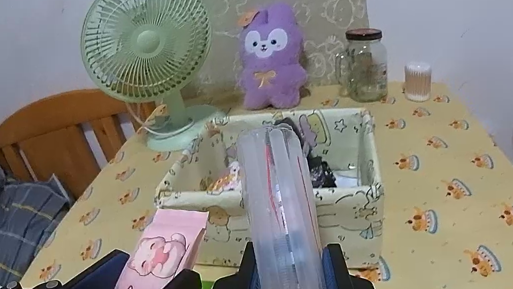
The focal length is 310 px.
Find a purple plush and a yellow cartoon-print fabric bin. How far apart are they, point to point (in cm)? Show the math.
Purple plush: pixel (273, 77), depth ≈ 58.6 cm
Yellow cartoon-print fabric bin: pixel (337, 133), depth ≈ 35.6 cm
Offset across the image ≈ 17.0 cm
Depth offset = 58.6 - 35.6 = 23.0 cm
Straight-line distance = √(offset across the image² + depth offset²) = √(17.0² + 23.0²) = 28.6 cm
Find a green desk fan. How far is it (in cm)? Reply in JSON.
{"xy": [146, 34], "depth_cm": 38.0}
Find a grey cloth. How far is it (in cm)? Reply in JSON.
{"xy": [35, 206], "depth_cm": 74.2}
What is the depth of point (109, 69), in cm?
39.7
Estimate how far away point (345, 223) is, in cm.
24.1
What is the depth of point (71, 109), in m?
0.739
